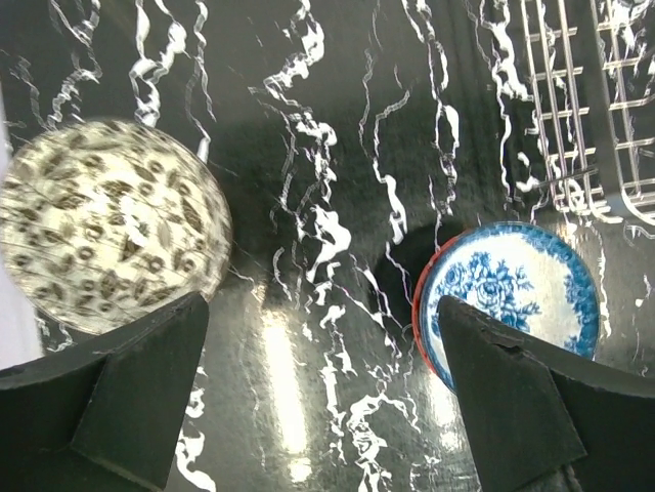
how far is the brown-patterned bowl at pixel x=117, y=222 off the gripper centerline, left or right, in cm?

13.3 centimeters to the left

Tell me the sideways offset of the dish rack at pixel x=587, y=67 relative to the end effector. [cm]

14.1 centimeters to the right

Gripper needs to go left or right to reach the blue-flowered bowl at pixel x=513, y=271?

right

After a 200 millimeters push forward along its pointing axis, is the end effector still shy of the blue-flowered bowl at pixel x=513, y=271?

no

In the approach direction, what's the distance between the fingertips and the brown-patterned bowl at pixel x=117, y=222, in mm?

94 millimeters

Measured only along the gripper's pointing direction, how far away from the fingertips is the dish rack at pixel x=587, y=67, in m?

0.133 meters

